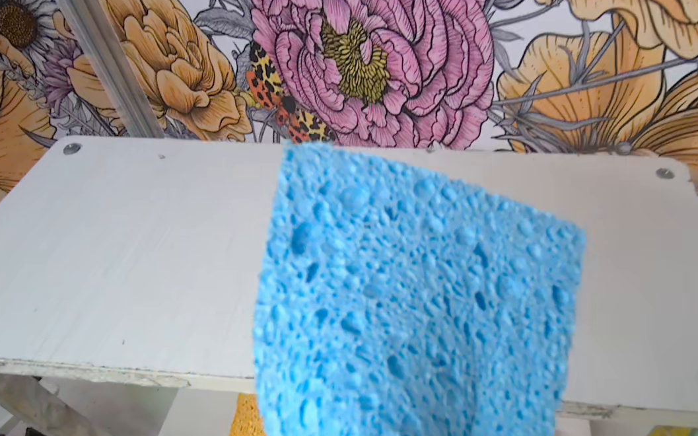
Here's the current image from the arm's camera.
Question: Estimate how far from the lens the light blue sponge @ [413, 316] is. Use metres.
Answer: 0.09 m

Question: Who's closer to the camera, point [277, 278] or the bare top board @ [104, 261]?
Answer: point [277, 278]

Question: Between the bare top board @ [104, 261] and the light blue sponge @ [413, 316], what's the distance in metres?
Answer: 0.28 m

Question: I'm trying to tell which is farther from the camera, point [175, 98] or point [189, 161].
Answer: point [175, 98]

Question: Out of point [197, 351] and point [463, 14], which one is the farther away?
Answer: point [463, 14]

Question: Point [681, 388] — depth in metres?
Answer: 0.19 m

Question: Point [628, 304] is how far from the camera in metres?
Answer: 0.23 m

